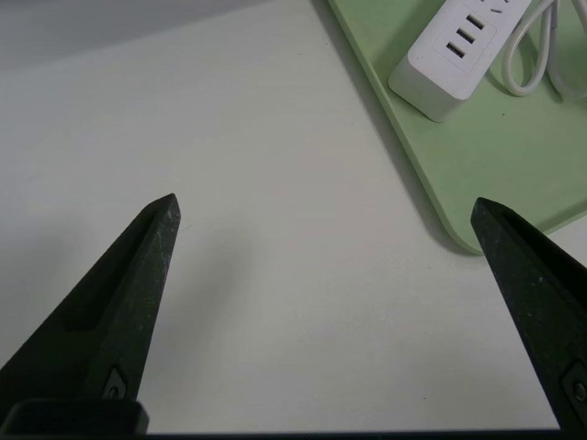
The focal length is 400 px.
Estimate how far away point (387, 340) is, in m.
0.235
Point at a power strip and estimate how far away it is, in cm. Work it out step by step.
Location: (442, 68)
Edge pixels: (429, 22), (489, 66)
Apparent size = √((489 - 429)² + (66 - 22)²) = 74 px
Actual size ≈ 4.8 cm
Distance = focal length × actual size / apparent size = 400 × 4.8 / 74 = 25.9 cm
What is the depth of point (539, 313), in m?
0.091
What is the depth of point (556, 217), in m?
0.270
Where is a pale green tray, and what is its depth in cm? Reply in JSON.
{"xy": [540, 153], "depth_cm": 28.0}
